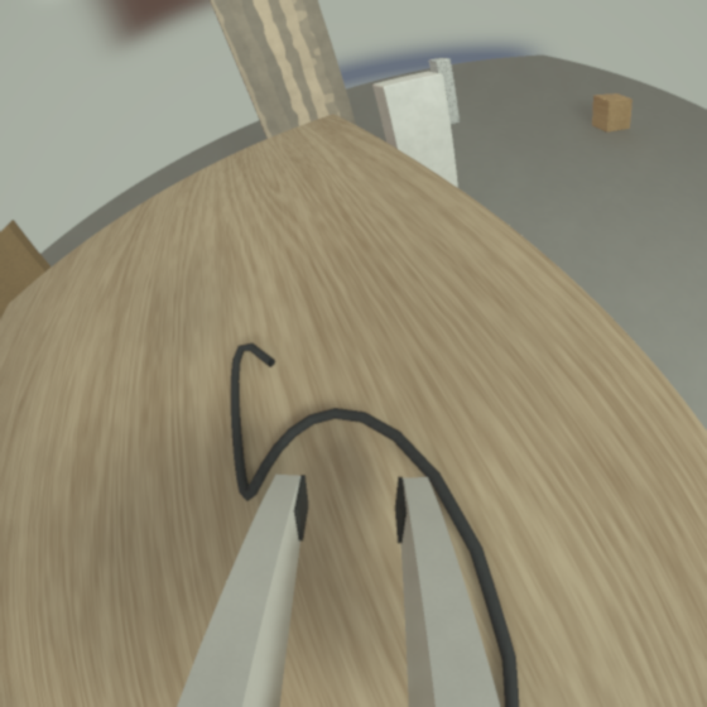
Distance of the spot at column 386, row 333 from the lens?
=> ~17.6 cm
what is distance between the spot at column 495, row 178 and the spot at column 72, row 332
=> ~177.0 cm
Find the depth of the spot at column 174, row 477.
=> ~15.5 cm
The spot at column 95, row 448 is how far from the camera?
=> ~18.0 cm
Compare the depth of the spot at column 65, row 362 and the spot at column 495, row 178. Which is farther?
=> The spot at column 495, row 178
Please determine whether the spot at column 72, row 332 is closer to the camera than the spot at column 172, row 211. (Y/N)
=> Y
